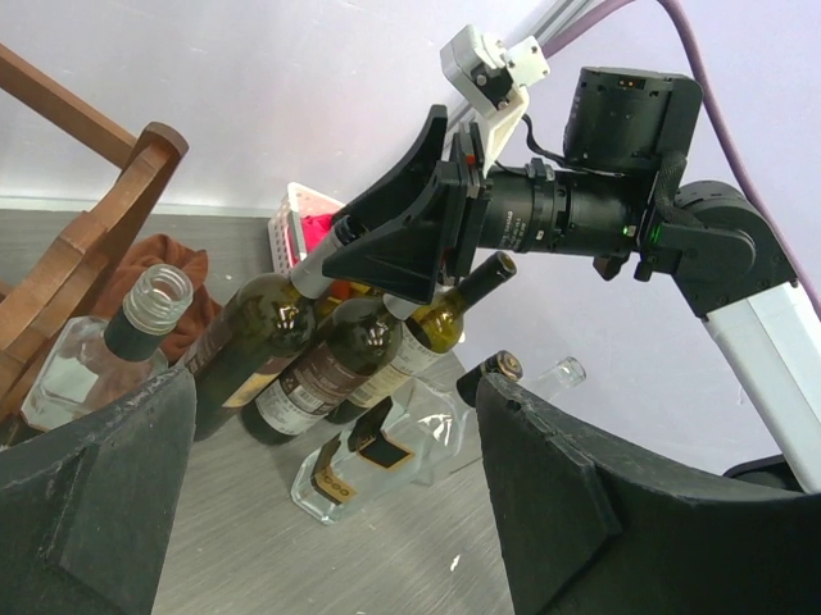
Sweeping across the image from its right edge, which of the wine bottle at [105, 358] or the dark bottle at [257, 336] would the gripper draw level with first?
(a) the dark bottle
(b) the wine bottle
a
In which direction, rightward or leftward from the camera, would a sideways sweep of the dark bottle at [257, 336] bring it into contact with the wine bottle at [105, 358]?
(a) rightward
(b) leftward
b
